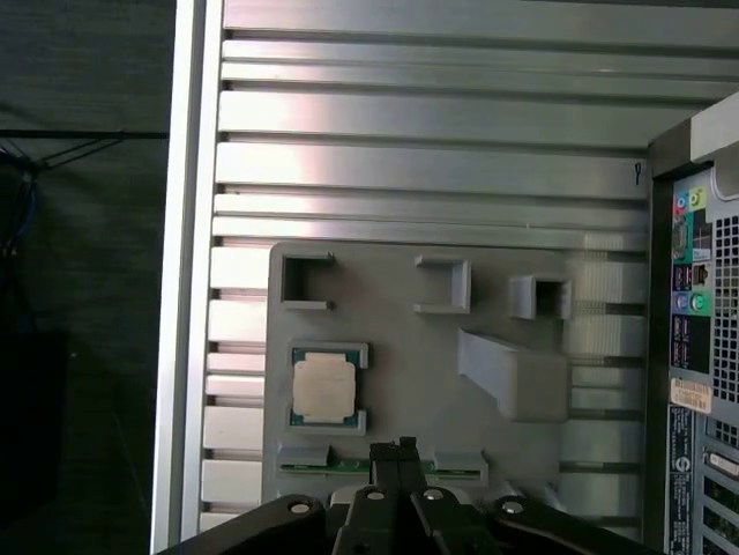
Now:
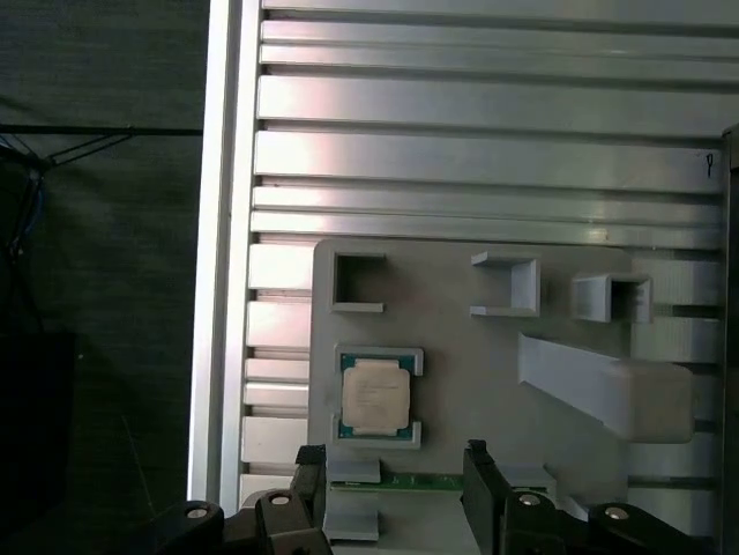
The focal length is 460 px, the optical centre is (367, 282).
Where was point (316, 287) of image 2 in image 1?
[270, 287]
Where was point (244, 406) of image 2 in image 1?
[206, 397]
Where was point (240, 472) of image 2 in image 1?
[202, 458]
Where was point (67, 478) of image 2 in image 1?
[59, 474]
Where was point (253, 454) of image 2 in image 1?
[215, 441]
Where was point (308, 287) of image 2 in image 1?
[265, 286]
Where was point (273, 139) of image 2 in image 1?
[234, 150]
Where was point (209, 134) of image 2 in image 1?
[174, 147]
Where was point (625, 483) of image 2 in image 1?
[557, 469]
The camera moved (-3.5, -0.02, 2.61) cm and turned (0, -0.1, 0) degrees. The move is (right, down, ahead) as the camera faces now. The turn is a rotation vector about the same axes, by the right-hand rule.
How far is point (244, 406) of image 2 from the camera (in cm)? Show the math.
Same point in image 1: (206, 397)
Lens distortion: small
Without the rotation = (206, 397) rotated by (0, 0.1, 0) degrees = (207, 397)
Shift in x = 207 - 244 = -37 px
Pixels from centre = 207 - 367 = -160 px
Depth = (focal length * move right - pixels from centre * move ahead) / shift = (460 * (-3.5) - (-160) * 2.61) / (-37) = (-1610 - (-417.6)) / (-37) = -1192.4 / (-37) = 32.2 cm
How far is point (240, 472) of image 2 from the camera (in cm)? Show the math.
Same point in image 1: (202, 458)
Lens distortion: small
Without the rotation = (202, 458) rotated by (0, 0.1, 0) degrees = (203, 458)
Shift in x = 203 - 240 = -37 px
Pixels from centre = 203 - 367 = -164 px
Depth = (focal length * move right - pixels from centre * move ahead) / shift = (460 * (-3.5) - (-164) * 2.61) / (-37) = (-1610 - (-428.04)) / (-37) = -1181.96 / (-37) = 31.9 cm
